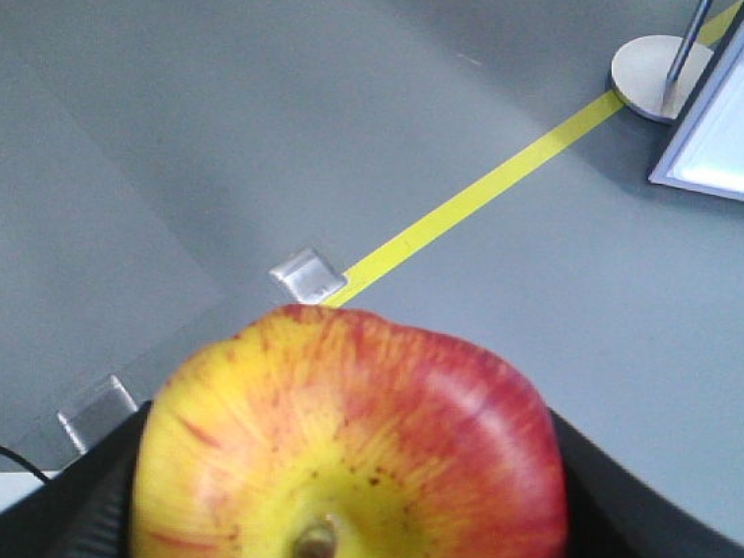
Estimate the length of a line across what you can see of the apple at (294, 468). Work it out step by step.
Physical size ≈ 5.9 cm
Edge pixels: (137, 468), (561, 468)
Apparent size = 561 - 137 = 424 px
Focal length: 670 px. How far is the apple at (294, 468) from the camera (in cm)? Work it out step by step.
Distance = focal length × physical size / apparent size = 670 × 5.9 / 424 = 9.3 cm
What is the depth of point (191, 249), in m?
1.326
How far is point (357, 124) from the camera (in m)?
1.504
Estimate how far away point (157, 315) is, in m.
1.250
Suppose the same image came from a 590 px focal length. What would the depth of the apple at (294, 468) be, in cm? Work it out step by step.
Distance = focal length × physical size / apparent size = 590 × 5.9 / 424 = 8.2 cm
